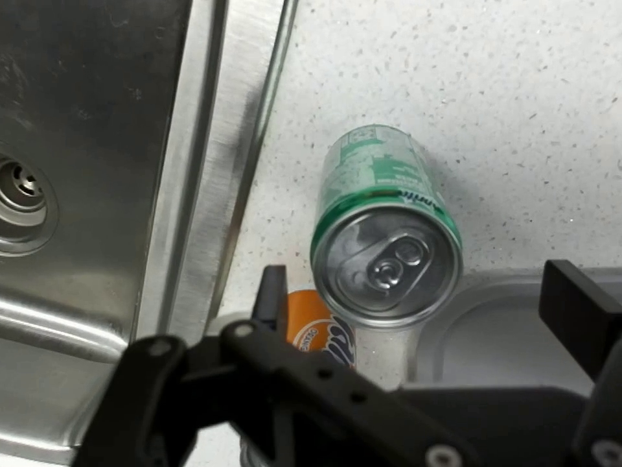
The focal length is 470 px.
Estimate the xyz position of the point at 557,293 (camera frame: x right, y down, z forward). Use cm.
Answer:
(7.8, 1.9, 14.7)

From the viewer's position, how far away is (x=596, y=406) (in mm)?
78

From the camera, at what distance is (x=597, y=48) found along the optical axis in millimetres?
226

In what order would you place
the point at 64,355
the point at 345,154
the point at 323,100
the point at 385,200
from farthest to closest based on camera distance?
the point at 64,355, the point at 323,100, the point at 345,154, the point at 385,200

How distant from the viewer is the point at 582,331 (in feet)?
0.436

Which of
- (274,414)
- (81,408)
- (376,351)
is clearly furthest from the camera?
(81,408)

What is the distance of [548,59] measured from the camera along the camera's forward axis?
0.229 meters

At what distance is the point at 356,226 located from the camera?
0.541ft

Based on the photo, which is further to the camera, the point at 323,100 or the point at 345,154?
the point at 323,100

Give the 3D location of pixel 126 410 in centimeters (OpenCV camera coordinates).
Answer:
(-3.4, 3.2, 8.8)

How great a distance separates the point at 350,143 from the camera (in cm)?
22.8

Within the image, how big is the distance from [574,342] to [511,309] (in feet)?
0.542

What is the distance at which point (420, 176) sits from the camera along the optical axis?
0.186 m

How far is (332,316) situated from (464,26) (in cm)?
16.8

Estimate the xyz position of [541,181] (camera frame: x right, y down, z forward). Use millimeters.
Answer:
(128, -29, 258)

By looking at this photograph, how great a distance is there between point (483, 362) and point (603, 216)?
120 mm

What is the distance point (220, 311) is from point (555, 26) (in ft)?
0.817

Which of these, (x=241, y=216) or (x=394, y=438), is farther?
(x=241, y=216)

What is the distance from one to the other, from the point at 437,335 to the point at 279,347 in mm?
205

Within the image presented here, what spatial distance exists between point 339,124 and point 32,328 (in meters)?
0.380

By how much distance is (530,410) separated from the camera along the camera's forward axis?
0.088 m

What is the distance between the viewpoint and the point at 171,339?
0.363 ft
